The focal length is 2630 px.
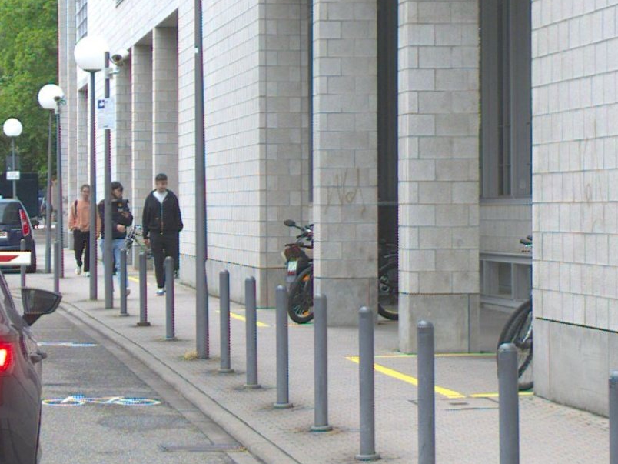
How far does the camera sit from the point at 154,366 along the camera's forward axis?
23.4 meters

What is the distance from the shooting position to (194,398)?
19783 mm

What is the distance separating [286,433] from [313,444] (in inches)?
31.3

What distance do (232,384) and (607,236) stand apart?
13.8 feet

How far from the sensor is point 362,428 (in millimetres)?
16663

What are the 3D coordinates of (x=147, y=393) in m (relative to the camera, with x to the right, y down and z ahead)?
(-1.22, 1.21, 19.94)

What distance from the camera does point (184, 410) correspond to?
18532 mm

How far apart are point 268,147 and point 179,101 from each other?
1500cm

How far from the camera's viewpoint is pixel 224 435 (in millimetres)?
16716

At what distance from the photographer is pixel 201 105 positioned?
44.8 metres

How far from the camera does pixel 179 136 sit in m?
50.2

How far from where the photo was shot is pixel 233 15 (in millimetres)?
39949

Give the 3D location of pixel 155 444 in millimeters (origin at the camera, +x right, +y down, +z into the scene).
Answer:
(-940, 1293, 16135)

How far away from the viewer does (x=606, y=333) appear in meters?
17.0

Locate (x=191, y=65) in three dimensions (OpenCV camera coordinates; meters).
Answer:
(-2.24, -3.15, 50.28)
